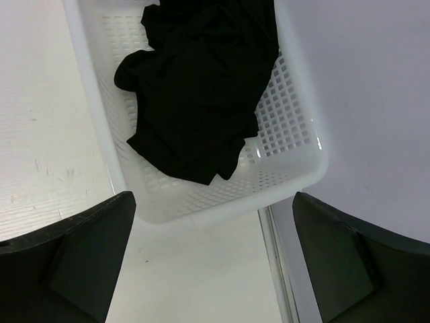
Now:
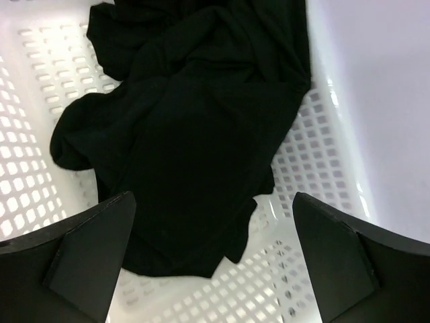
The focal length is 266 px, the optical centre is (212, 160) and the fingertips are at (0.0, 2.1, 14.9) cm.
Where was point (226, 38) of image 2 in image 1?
[224, 23]
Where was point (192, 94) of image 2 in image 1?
[201, 50]
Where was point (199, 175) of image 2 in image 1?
[203, 100]
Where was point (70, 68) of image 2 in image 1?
[128, 40]
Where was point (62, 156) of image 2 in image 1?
[121, 79]
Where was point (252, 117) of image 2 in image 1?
[238, 67]
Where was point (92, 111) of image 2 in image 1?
[141, 60]
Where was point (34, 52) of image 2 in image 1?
[110, 29]
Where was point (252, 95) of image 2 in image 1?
[239, 53]
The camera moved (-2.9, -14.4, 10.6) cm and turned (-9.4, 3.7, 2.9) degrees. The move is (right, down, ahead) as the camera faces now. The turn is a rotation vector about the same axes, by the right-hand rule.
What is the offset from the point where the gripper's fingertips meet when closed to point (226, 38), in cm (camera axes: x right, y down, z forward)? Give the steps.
Same point in image 1: (224, 23)
Lens distortion: small
Corrected for the turn = (224, 23) rotated by (9.4, -3.7, -2.9) degrees = (198, -38)
Disparity in y = -38 - 38 = -76 px
Pixels from centre = -38 - 160 = -198 px
Depth = (focal length * move down - pixels from centre * move ahead) / disparity = (266 * (-14.4) - (-198) * 10.6) / (-76) = (-3830.4 - (-2098.8)) / (-76) = -1731.6 / (-76) = 22.8 cm
Right of the camera = (x - centre x) * depth / focal length = (226 - 212) * 22.8 / 266 = 1.2 cm
Down from the camera = (y - centre y) * depth / focal length = (38 - 160) * 22.8 / 266 = -10.5 cm
From the fingertips = (right, down, depth) - fingertips = (1.2, -10.5, 22.8) - (0.0, 2.1, 14.9) = (1.2, -12.6, 7.9) cm
Would closing now pinch that exact spot? no
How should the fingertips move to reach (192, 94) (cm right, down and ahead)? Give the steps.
Same point in image 1: (201, 50)
Lens distortion: small
Corrected for the turn = (201, 50) rotated by (9.4, -3.7, -2.9) degrees = (175, -5)
Disparity in y = -5 - 94 = -99 px
Pixels from centre = -5 - 160 = -165 px
Depth = (focal length * move down - pixels from centre * move ahead) / disparity = (266 * (-14.4) - (-165) * 10.6) / (-99) = (-3830.4 - (-1749)) / (-99) = -2081.4 / (-99) = 21.0 cm
Right of the camera = (x - centre x) * depth / focal length = (192 - 212) * 21.0 / 266 = -1.6 cm
Down from the camera = (y - centre y) * depth / focal length = (94 - 160) * 21.0 / 266 = -5.2 cm
From the fingertips = (right, down, depth) - fingertips = (-1.6, -5.2, 21.0) - (0.0, 2.1, 14.9) = (-1.6, -7.3, 6.1) cm
Would closing now pinch that exact spot? no
